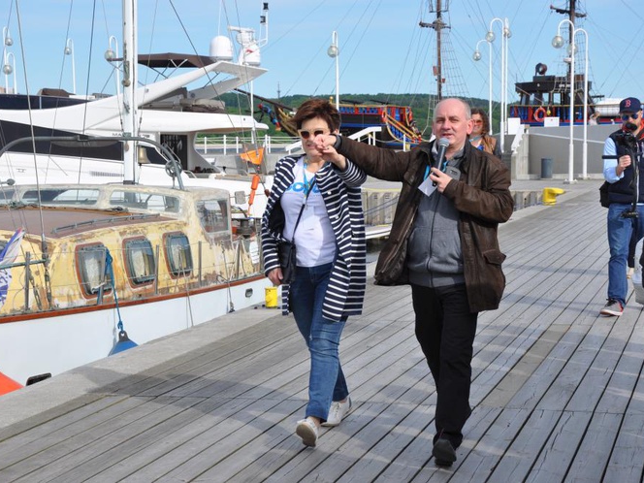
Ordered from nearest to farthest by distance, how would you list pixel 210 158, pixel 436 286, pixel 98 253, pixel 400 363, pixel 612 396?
pixel 436 286 < pixel 612 396 < pixel 400 363 < pixel 98 253 < pixel 210 158

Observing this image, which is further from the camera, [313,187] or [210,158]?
[210,158]

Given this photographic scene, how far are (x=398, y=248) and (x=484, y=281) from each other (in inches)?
18.1

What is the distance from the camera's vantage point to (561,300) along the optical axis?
33.0 ft

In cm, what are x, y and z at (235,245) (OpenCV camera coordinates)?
(-120, 6, 1345)

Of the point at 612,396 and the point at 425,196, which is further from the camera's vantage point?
the point at 612,396

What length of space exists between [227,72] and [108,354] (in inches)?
705

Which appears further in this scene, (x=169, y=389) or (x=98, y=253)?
(x=98, y=253)

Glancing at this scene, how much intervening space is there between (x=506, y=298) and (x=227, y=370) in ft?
13.3

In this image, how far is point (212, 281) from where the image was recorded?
12.5 metres

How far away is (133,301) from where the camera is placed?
1062 cm

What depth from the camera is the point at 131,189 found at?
12.8 meters

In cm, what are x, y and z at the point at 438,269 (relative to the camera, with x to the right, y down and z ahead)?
(57, 13, 475)

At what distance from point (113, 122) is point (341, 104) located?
36709mm

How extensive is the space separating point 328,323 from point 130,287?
606cm

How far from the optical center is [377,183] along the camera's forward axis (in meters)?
41.2

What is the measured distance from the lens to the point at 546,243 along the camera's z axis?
1592 centimetres

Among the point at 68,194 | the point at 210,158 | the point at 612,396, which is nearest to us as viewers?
the point at 612,396

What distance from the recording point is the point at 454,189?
4590 mm

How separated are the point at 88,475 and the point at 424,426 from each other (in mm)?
1865

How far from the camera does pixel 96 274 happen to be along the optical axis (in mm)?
10326

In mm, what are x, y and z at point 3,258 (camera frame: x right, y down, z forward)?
(-3087, 164, 9442)

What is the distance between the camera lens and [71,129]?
25.7 metres
